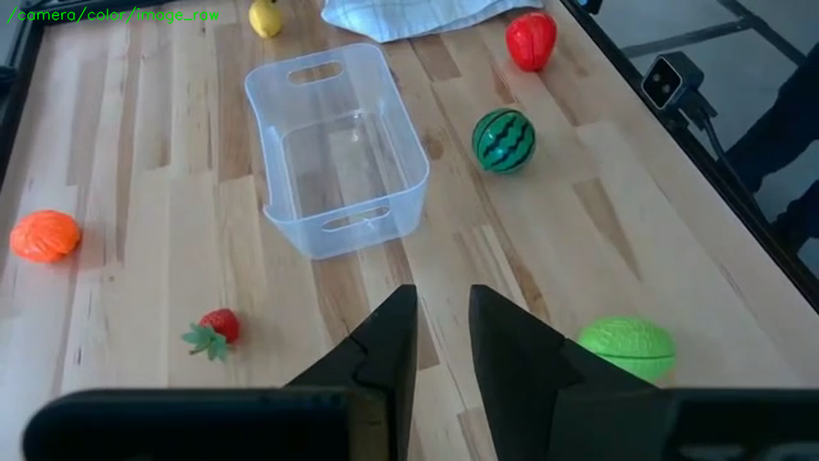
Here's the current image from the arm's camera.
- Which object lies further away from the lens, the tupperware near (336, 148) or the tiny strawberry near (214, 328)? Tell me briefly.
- The tupperware, it's more distant.
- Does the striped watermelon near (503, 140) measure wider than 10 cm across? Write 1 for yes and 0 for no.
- 0
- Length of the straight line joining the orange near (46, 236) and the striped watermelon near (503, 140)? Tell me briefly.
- Approximately 44.1 cm.
